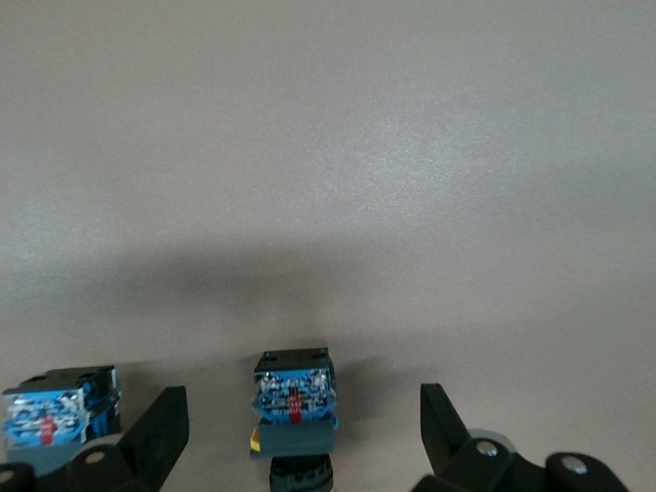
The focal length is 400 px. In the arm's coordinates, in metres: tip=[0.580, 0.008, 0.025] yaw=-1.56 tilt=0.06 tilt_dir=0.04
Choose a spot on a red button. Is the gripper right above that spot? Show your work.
Red button: pixel (295, 402)
Spot straight below the gripper: (305, 384)
Error right in the picture: about -0.004 m
Error up in the picture: about -0.007 m
Picture right, in the arm's axes = (cos(yaw), sin(yaw)) = (cos(-1.56), sin(-1.56)) = (0.011, -1.000)
Picture up, in the arm's axes = (-sin(yaw), cos(yaw)) = (1.000, 0.011)
Move = error right * picture right + error up * picture up = -0.004 * (0.011, -1.000) + (-0.007) * (1.000, 0.011) = (-0.007, 0.004) m
Target = tip + move = (0.580, 0.008) + (-0.007, 0.004) = (0.573, 0.012) m
Distance to move = sqrt((-0.007)^2 + 0.004^2) = 0.008 m
Lined up (within 0.02 m)? 0.008 < 0.02, so yes
